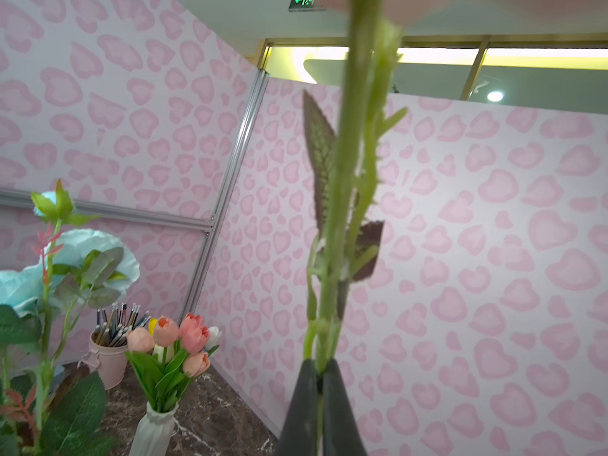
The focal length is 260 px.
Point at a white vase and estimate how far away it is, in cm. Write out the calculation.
Position in the image: (155, 429)
Endpoints: (138, 424), (171, 435)
Span in pixels = sqrt((171 - 138)^2 + (435 - 424)^2) = 35 px
True span: about 6.0 cm
Distance = focal length * true span / span in pixels = 260 * 6.0 / 35 = 44.6 cm
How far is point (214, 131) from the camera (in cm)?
86.0
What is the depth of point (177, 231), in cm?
87.5
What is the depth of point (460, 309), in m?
0.561
